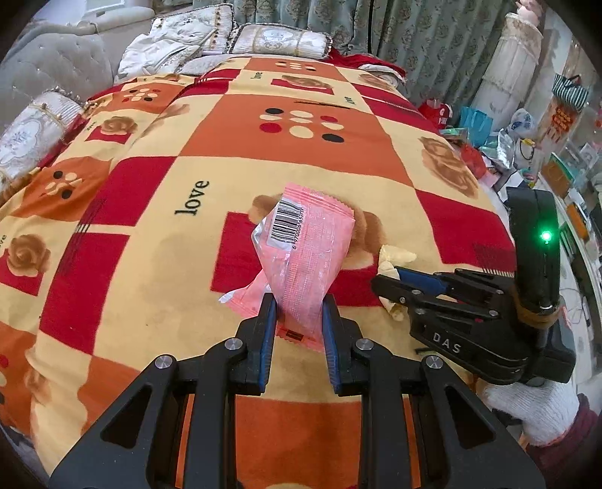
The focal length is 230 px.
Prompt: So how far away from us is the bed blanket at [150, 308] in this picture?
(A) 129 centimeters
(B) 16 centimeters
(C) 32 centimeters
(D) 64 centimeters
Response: B

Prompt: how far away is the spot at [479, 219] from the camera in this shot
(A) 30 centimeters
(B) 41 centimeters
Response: A

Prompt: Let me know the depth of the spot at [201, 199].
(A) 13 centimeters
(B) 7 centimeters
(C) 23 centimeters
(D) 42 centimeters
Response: C

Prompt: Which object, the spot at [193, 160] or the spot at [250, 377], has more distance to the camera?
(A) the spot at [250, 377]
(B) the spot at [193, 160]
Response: B

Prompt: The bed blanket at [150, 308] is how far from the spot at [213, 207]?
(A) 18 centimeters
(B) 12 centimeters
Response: B

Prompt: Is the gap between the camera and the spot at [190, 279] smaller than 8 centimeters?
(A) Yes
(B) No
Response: B

